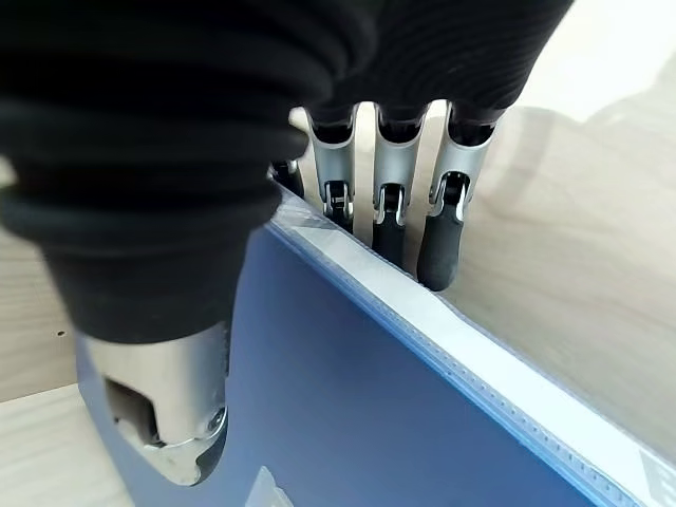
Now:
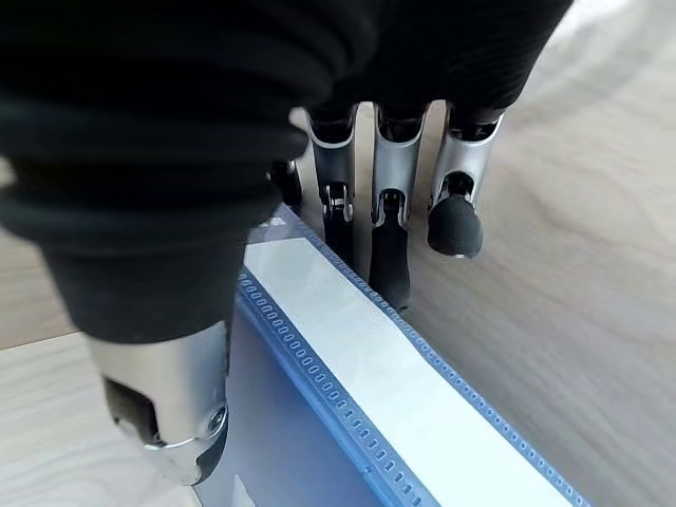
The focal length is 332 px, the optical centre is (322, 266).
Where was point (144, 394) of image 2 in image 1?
on the gripper
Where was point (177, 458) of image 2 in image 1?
on the gripper
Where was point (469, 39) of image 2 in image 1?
on the gripper
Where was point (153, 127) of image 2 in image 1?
on the gripper
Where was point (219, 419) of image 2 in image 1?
on the gripper
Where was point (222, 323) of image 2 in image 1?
on the gripper
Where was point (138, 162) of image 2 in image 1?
on the gripper
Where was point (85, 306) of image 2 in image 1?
on the gripper
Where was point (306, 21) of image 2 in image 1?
on the gripper
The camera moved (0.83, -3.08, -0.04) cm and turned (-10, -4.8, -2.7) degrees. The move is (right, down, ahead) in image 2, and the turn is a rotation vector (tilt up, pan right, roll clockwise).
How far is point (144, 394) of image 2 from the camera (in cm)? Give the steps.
In image 1: it moves with the camera, so can't triangulate
Depth by eye ~ 6.9 cm
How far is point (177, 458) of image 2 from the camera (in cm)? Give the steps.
In image 1: it moves with the camera, so can't triangulate
Depth by eye ~ 8.2 cm
